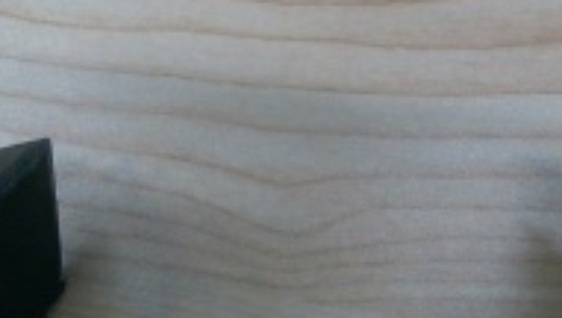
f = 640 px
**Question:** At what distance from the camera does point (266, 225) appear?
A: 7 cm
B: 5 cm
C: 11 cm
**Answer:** C: 11 cm

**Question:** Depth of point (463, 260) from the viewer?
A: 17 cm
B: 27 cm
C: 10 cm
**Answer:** C: 10 cm

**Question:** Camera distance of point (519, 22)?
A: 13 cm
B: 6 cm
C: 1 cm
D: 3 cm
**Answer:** A: 13 cm

